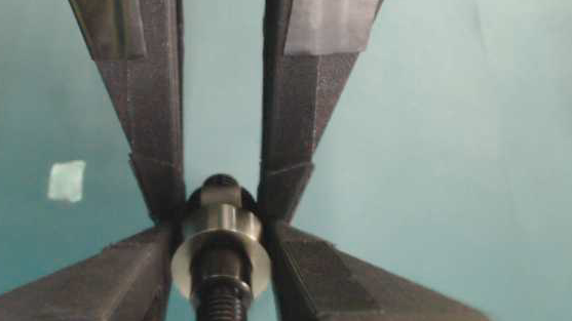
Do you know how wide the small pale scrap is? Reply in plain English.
Measured across, the small pale scrap comes to 0.013 meters.
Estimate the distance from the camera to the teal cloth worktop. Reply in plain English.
The camera sees the teal cloth worktop at a depth of 0.283 meters.
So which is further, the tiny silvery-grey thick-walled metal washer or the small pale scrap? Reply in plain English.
Of the tiny silvery-grey thick-walled metal washer and the small pale scrap, the more remote from the camera is the small pale scrap.
